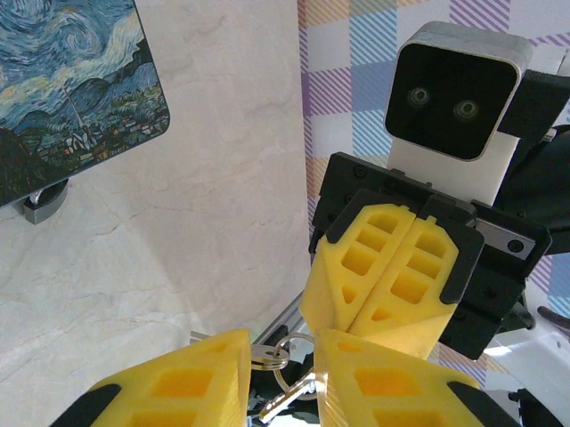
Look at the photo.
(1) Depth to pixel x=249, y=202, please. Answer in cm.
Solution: 51 centimeters
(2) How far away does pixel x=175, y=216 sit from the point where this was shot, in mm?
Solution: 376 millimeters
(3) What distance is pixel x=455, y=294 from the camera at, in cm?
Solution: 11 centimeters
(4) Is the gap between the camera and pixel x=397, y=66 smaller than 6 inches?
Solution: yes
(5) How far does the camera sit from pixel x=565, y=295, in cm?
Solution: 61 centimeters
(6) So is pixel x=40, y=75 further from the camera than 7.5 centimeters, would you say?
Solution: yes
